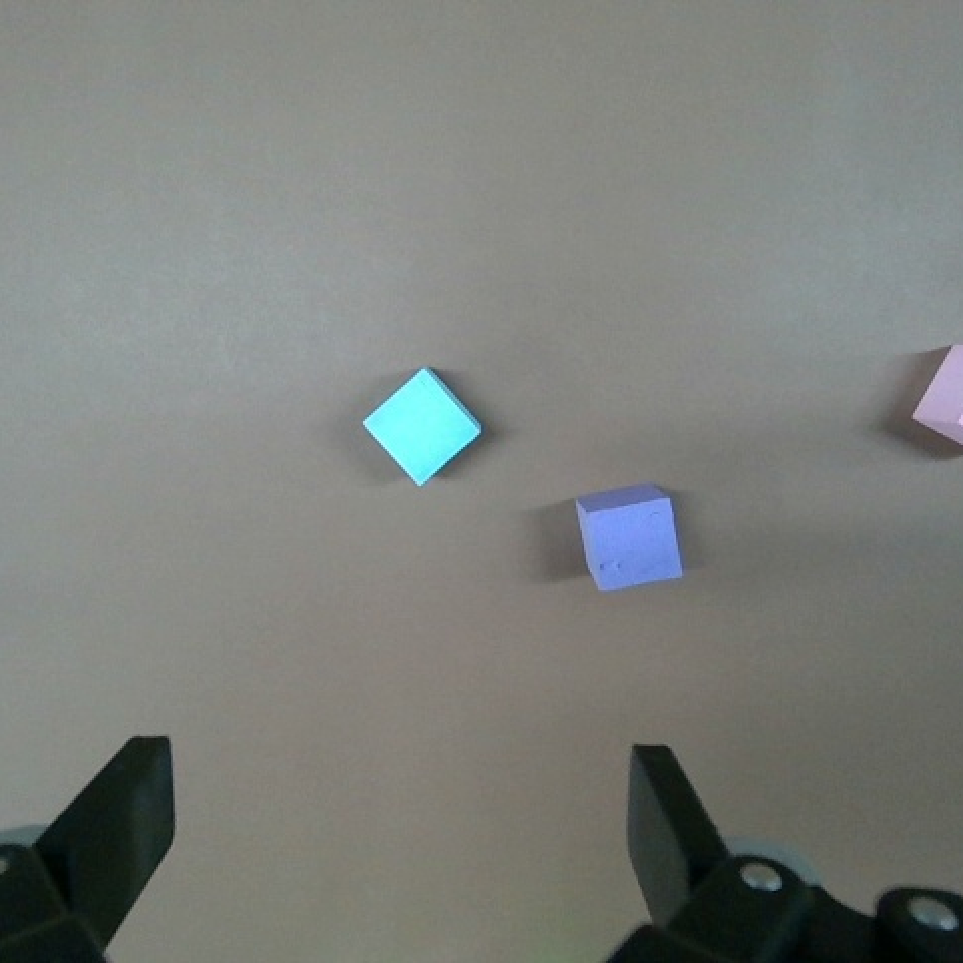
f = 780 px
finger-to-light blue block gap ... 15.7 in
